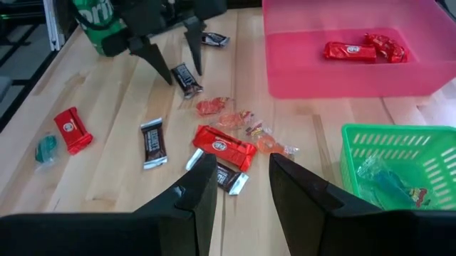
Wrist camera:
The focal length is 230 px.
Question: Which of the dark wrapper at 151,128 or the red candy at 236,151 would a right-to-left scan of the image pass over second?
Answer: The dark wrapper.

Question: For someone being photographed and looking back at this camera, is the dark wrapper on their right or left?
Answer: Right.

